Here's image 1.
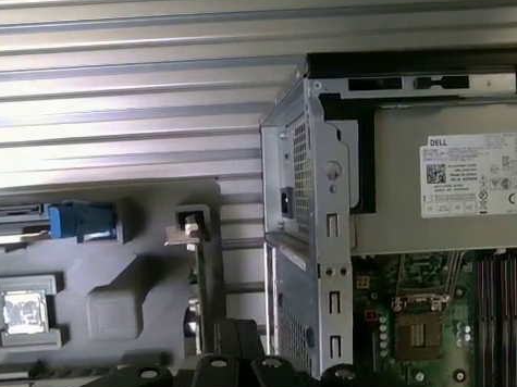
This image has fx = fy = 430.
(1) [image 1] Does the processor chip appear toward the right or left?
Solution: left
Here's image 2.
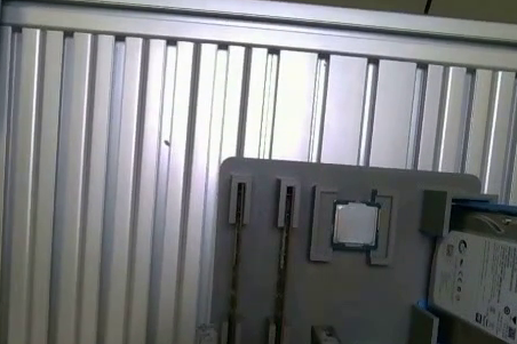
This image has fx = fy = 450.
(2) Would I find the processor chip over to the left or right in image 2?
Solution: right
